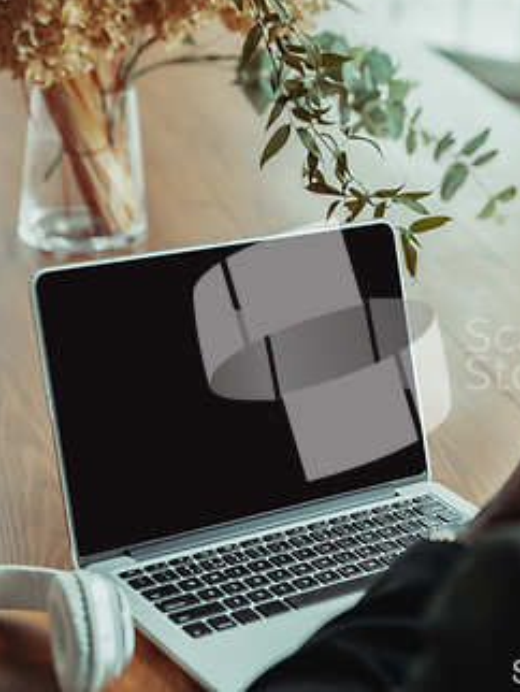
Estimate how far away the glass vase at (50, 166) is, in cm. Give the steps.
Edges: (102, 94), (101, 252)
Real size ≈ 18.6 cm
Apparent size = √((102 − 101)² + (252 − 94)²) = 158 px
Focal length ≈ 1150 px
Depth = focal length × real size / apparent size = 1150 × 18.6 / 158 = 135.4 cm
